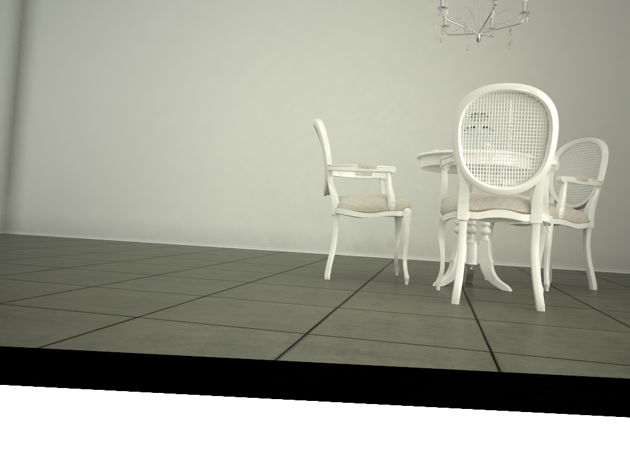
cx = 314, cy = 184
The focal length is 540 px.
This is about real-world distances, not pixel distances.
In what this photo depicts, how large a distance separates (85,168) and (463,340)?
6010 millimetres

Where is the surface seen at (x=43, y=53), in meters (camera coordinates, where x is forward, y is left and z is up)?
(7.00, 3.50, 1.70)

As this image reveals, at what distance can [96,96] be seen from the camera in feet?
22.3

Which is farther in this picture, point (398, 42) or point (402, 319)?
point (398, 42)

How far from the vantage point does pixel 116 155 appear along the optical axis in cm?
667

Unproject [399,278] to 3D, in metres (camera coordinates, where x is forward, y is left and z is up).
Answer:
(3.78, -0.59, -0.65)

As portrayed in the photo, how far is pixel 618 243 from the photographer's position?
5397mm

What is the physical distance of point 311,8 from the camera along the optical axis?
6.26 meters

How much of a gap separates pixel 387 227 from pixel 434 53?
196 centimetres

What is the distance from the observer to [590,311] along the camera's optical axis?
2615mm

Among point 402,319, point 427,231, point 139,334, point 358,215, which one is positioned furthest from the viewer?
point 427,231

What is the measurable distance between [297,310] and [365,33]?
4491 mm

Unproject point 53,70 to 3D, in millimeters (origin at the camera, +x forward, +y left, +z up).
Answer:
(6949, 3341, 1464)

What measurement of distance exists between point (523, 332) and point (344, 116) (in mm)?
4306

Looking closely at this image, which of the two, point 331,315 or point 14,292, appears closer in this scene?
point 331,315

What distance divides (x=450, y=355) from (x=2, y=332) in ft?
4.33

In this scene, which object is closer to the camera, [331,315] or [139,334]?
[139,334]

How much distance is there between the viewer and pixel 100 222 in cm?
665

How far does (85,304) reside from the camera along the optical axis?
6.99 feet

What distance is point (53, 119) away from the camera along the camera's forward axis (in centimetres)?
690

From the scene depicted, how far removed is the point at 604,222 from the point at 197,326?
489cm

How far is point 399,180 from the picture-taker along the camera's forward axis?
591cm

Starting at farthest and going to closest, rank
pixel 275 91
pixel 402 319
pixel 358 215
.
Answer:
pixel 275 91
pixel 358 215
pixel 402 319
